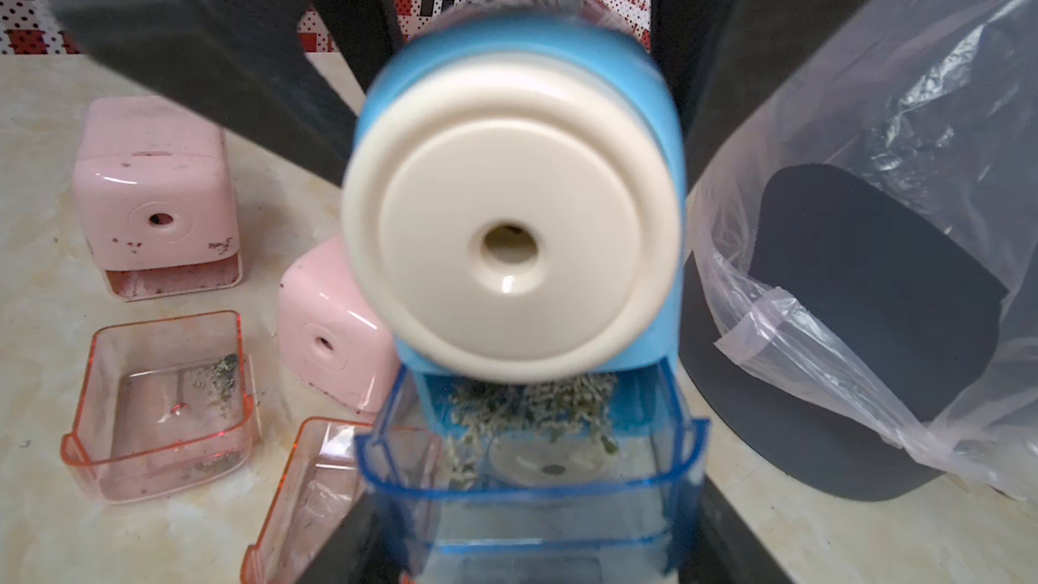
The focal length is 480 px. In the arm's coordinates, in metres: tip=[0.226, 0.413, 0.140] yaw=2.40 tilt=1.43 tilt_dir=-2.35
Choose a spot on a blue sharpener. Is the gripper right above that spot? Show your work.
Blue sharpener: pixel (515, 217)
Where the gripper would land: (537, 515)
Error right in the image: about -0.020 m
Error up in the image: about 0.004 m
Image right, in the arm's axes = (cos(yaw), sin(yaw)) = (cos(2.40), sin(2.40)) = (-0.737, 0.675)
Image up, in the arm's axes = (-sin(yaw), cos(yaw)) = (-0.675, -0.737)
Move = error right * image right + error up * image up = -0.020 * (-0.737, 0.675) + 0.004 * (-0.675, -0.737) = (0.012, -0.016) m
Target = tip + move = (0.226, 0.413) + (0.012, -0.016) = (0.238, 0.397) m
Distance to move = sqrt(0.012^2 + (-0.016)^2) = 0.02000 m
Lined up (within 0.02 m)? 0.02000 >= 0.02, so no
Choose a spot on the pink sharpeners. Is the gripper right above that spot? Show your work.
Pink sharpeners: pixel (156, 195)
Where the gripper would land: (537, 515)
Error right in the image: about -0.156 m
Error up in the image: about 0.124 m
Image right, in the arm's axes = (cos(yaw), sin(yaw)) = (cos(2.40), sin(2.40)) = (-0.737, 0.675)
Image up, in the arm's axes = (-sin(yaw), cos(yaw)) = (-0.675, -0.737)
Move = error right * image right + error up * image up = -0.156 * (-0.737, 0.675) + 0.124 * (-0.675, -0.737) = (0.031, -0.197) m
Target = tip + move = (0.226, 0.413) + (0.031, -0.197) = (0.257, 0.216) m
Distance to move = sqrt(0.031^2 + (-0.197)^2) = 0.199 m
Lined up (within 0.02 m)? 0.199 >= 0.02, so no
